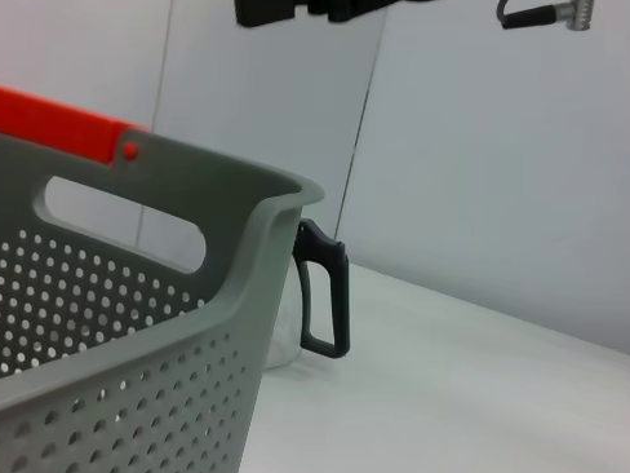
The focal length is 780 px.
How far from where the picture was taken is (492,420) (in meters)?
0.607

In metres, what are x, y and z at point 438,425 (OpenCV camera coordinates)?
(0.090, 0.138, 0.576)

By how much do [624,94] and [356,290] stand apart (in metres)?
0.344

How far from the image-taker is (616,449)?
60.6cm

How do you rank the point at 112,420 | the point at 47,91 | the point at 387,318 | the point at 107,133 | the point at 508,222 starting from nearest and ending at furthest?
1. the point at 112,420
2. the point at 107,133
3. the point at 47,91
4. the point at 387,318
5. the point at 508,222

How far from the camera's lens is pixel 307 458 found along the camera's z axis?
19.27 inches

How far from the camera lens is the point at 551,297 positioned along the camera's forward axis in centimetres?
90.6

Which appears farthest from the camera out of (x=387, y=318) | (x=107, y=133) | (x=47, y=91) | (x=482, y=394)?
(x=387, y=318)

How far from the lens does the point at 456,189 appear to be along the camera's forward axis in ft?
3.025

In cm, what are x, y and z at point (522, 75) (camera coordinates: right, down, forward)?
(22.4, -17.4, 87.6)

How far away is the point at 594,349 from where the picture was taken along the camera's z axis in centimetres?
83.4

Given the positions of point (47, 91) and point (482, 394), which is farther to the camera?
point (482, 394)

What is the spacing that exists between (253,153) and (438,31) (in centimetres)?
28.1

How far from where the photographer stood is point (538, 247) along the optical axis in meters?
0.901

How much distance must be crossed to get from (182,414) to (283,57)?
0.536m

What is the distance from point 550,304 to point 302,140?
0.340m

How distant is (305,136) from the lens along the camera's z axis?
2.768ft

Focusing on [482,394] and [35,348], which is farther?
[482,394]

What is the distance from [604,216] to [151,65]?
0.527 metres

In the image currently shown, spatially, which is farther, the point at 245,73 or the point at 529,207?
the point at 529,207

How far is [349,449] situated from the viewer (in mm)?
512

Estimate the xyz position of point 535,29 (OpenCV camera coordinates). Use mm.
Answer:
(234, -221, 863)

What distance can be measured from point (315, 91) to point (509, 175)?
0.793 ft
